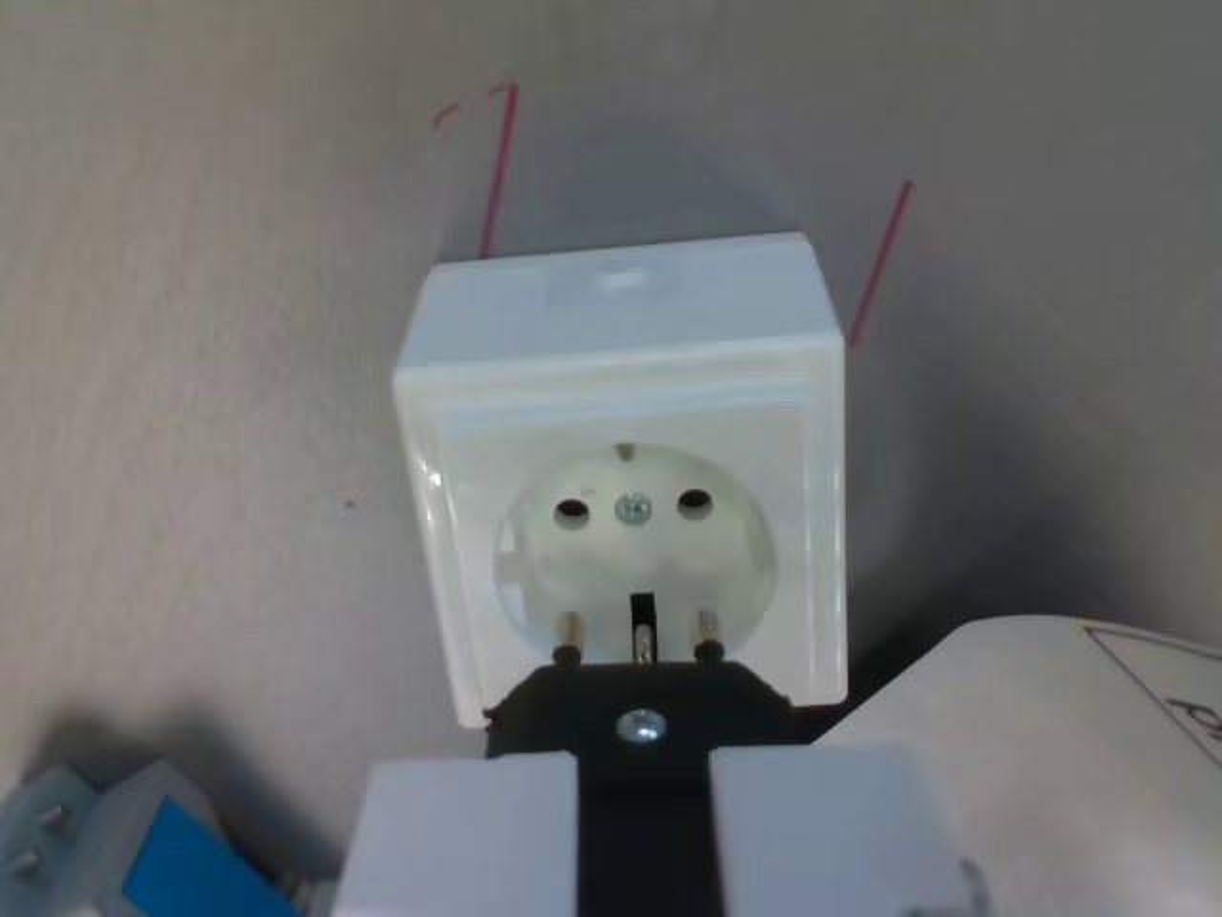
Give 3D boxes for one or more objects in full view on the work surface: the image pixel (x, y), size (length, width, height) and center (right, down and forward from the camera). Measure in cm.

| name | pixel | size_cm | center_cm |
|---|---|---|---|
| white power socket | [587, 434] | [5.8, 5.8, 5.1] | [0.4, 0.0, 18.3] |

